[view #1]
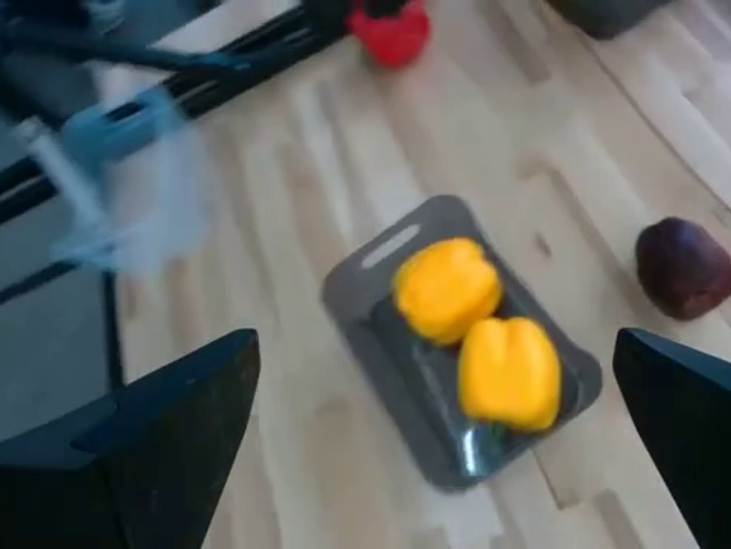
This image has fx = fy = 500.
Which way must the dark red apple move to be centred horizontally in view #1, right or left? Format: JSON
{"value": "left"}
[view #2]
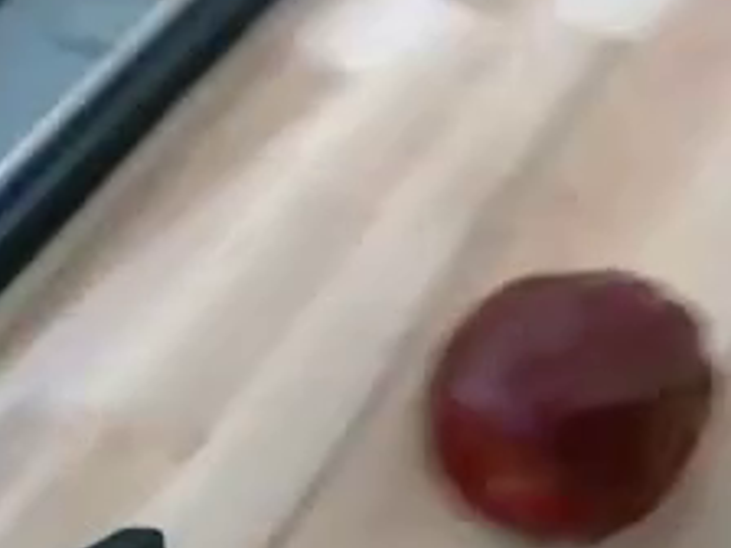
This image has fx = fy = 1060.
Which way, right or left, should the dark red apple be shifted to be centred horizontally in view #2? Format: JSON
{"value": "left"}
